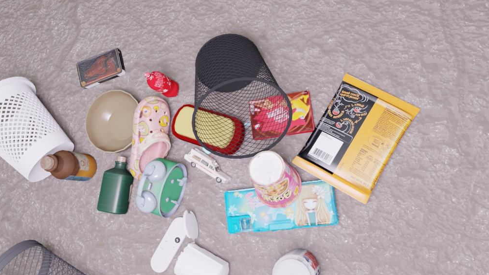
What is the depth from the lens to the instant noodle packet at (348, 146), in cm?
89.7
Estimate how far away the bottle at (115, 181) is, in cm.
104.4
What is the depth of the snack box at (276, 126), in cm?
96.6
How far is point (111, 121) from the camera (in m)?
1.05
